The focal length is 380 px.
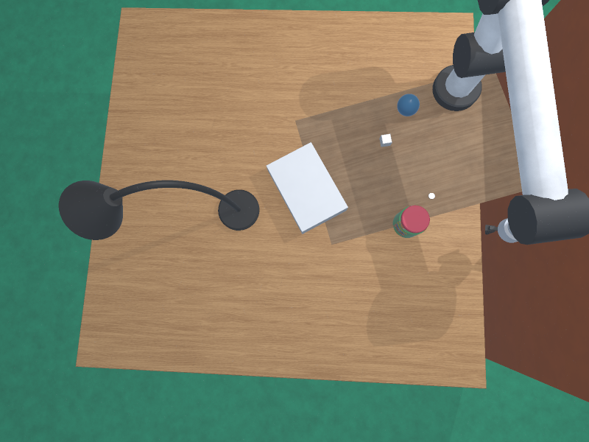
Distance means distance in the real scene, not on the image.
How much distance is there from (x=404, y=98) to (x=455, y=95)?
16.1cm

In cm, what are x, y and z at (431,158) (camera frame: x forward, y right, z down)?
(117.6, 42.5, -19.5)

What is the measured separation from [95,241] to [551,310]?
4.685ft

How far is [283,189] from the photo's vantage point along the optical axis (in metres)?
1.121

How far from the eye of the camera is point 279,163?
1.135 m

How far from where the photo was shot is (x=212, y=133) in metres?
1.213

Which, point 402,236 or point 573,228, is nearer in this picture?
point 573,228

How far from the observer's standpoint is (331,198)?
1112mm

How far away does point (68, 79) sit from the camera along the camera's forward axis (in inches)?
81.18

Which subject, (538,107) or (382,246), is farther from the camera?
(382,246)

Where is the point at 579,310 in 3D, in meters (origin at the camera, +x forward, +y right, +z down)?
(1.060, 0.795, 0.249)

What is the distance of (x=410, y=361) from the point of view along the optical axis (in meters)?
1.084

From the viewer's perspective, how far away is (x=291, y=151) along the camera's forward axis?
3.921ft

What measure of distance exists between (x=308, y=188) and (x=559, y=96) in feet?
2.750

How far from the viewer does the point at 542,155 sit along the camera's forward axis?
2.614 ft

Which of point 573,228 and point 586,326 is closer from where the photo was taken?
point 573,228

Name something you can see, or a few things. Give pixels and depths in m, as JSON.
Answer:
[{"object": "cube", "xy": [385, 140], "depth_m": 1.160}, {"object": "jar", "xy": [411, 221], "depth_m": 1.041}, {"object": "box", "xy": [307, 188], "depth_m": 1.120}, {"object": "ball", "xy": [408, 104], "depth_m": 1.140}]

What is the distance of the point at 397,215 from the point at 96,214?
771mm
